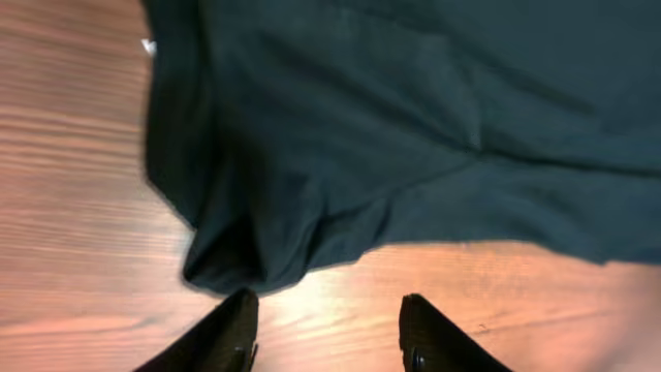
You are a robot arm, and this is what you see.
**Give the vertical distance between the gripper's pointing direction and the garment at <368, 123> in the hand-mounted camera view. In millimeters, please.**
Just 10 millimetres up.

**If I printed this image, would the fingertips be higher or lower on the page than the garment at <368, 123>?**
In the image, the fingertips appear lower than the garment at <368, 123>.

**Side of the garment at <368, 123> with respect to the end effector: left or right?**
The garment at <368, 123>? right.

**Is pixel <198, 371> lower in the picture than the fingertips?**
Yes.

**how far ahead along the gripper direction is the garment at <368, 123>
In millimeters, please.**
About 154 millimetres, forward only.

